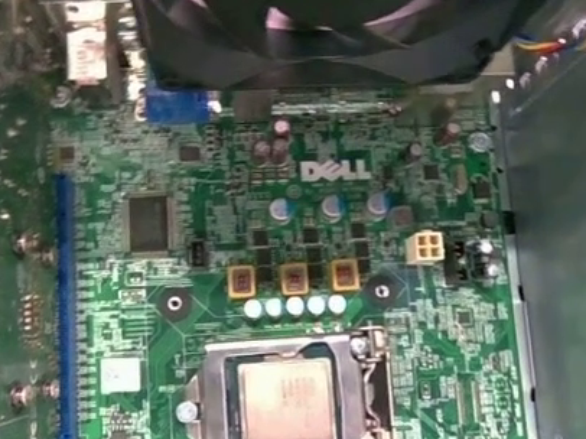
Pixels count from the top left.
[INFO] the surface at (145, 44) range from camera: 14 cm
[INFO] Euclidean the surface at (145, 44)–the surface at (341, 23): 5 cm
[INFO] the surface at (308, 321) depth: 20 cm
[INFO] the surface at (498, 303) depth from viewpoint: 21 cm
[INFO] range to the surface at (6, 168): 15 cm
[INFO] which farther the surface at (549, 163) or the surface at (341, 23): the surface at (549, 163)
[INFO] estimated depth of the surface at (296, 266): 20 cm
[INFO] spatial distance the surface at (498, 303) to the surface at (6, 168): 17 cm
